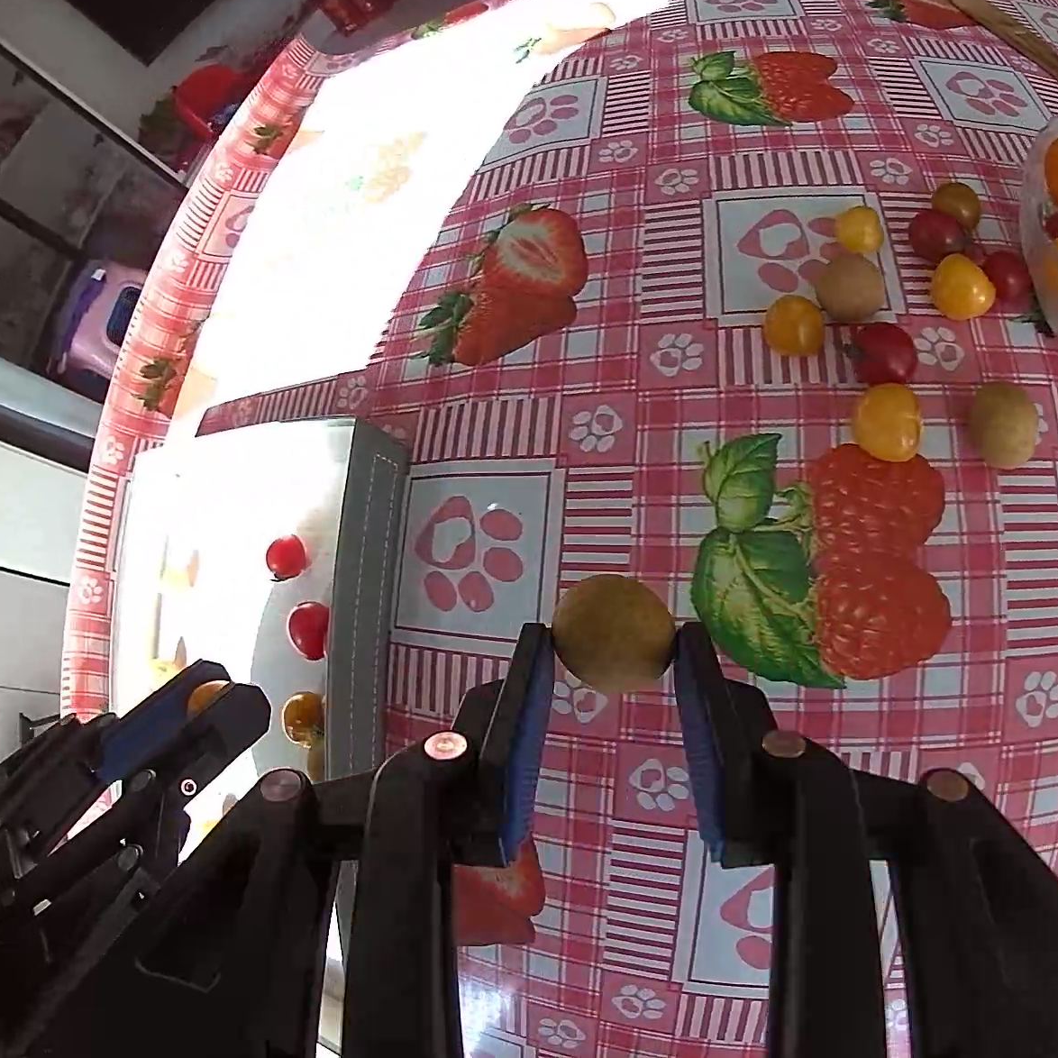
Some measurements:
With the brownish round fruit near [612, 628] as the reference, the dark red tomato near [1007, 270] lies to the right in the picture.
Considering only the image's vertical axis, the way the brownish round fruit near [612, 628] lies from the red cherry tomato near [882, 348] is down.
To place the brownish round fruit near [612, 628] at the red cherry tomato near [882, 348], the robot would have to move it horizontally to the right in the image.
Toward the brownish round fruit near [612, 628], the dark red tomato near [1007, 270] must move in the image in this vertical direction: down.
